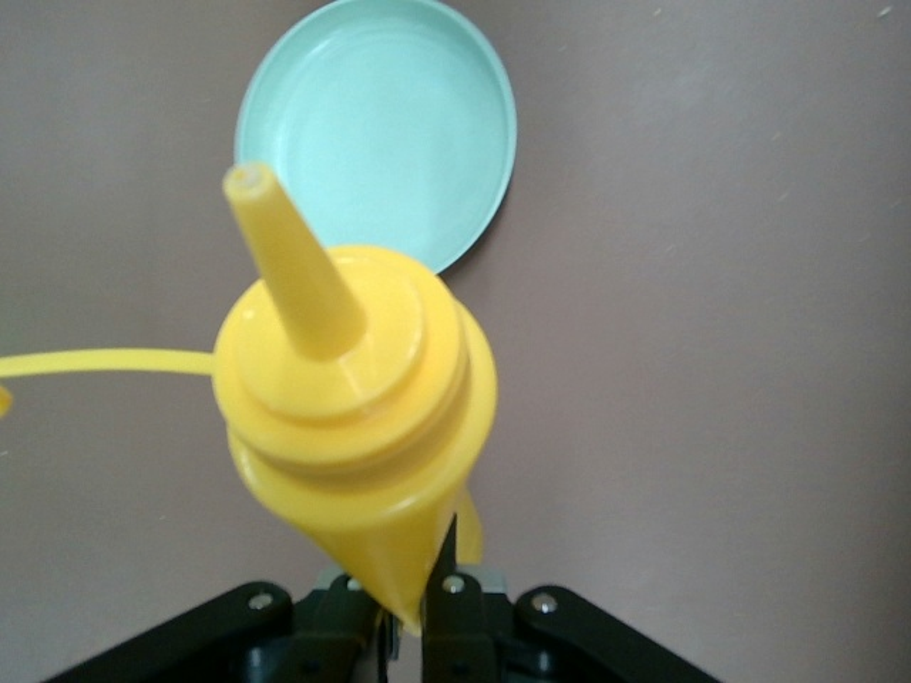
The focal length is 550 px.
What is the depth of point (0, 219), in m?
0.476
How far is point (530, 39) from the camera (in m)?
0.361
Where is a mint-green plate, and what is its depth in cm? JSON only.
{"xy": [377, 110], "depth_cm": 38.4}
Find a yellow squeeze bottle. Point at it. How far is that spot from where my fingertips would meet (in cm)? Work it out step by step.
Where the fingertips would meet: at (422, 544), depth ≈ 16.4 cm
Yellow squeeze bottle: at (356, 377), depth ≈ 7.6 cm
Forward = object depth - fingertip depth = 7.6 - 16.4 = -8.8 cm
Right of the fingertips ≈ -0.3 cm
Down from the fingertips ≈ -5.5 cm
Distance = sqrt(forward^2 + right^2 + down^2) = sqrt((-8.8)^2 + (-0.3)^2 + (-5.5)^2) = 10.4 cm
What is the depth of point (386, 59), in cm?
37.8
